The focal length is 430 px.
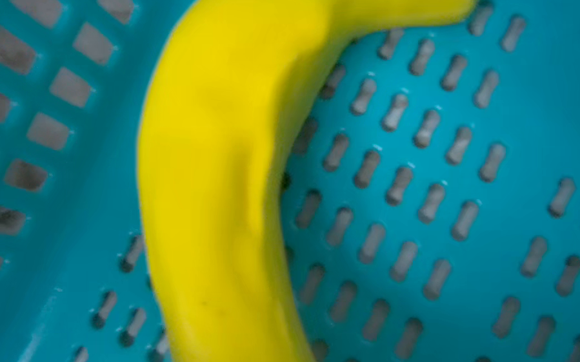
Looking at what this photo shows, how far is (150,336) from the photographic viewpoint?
0.111 meters

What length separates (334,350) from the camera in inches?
3.98

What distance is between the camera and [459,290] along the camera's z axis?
0.098 m

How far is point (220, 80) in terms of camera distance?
86 millimetres

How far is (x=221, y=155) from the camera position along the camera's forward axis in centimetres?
8.3

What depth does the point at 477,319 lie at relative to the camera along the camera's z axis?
0.096 m

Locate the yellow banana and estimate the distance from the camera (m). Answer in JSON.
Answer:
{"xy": [232, 234], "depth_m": 0.080}

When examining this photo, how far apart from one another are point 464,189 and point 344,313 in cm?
4.1

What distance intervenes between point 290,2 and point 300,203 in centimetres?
4.3

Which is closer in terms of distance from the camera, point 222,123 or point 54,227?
point 222,123

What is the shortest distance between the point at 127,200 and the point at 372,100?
6.8 centimetres

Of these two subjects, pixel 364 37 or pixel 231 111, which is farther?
pixel 364 37

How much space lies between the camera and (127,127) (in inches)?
4.81

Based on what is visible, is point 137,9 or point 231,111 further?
point 137,9

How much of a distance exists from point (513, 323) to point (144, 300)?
92 millimetres

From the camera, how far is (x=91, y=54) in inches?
4.48

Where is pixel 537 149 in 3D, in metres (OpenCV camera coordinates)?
(0.061, -0.007, 0.101)

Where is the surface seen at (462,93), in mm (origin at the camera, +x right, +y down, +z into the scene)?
(44, -20, 107)
